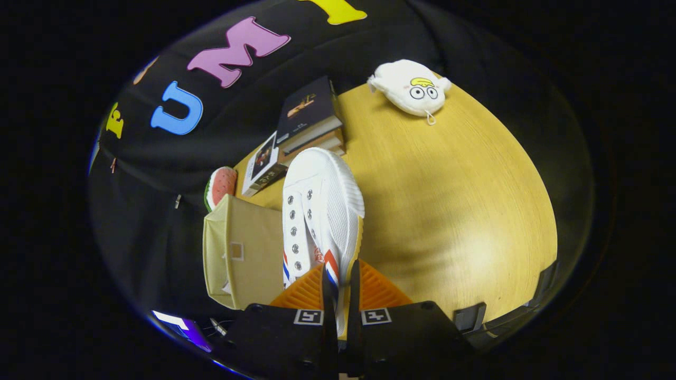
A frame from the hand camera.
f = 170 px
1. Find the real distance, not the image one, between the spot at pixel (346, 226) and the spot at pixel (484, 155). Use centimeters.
About 29.9 cm.
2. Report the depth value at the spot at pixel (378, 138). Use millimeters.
About 378 mm.
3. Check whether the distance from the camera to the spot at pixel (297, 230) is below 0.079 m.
No.
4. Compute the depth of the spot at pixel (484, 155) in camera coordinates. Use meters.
About 0.231 m.
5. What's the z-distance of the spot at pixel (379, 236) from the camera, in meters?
About 0.303 m.
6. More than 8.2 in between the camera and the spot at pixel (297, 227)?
No.
